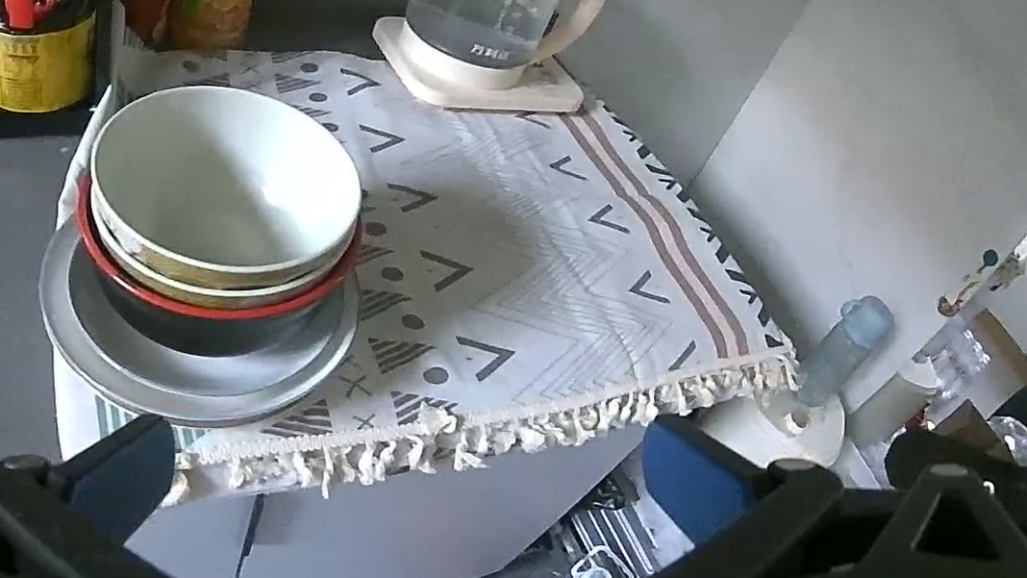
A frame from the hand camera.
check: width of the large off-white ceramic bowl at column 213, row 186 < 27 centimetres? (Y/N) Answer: Y
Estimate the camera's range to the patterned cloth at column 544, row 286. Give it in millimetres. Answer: 588 millimetres
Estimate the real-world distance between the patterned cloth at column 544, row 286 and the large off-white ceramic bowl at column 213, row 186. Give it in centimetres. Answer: 28.6 centimetres
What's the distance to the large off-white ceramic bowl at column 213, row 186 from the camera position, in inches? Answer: 17.4 inches
